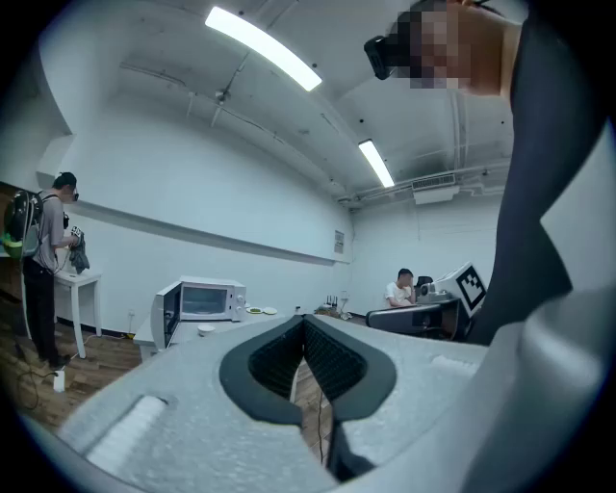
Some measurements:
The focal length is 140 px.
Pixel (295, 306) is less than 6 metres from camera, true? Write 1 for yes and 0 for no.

1

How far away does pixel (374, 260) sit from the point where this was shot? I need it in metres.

3.555 metres

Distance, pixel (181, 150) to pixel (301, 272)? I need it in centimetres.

281.7 centimetres

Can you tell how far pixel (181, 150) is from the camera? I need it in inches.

54.2 inches

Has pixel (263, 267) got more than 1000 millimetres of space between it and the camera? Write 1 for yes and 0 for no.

1

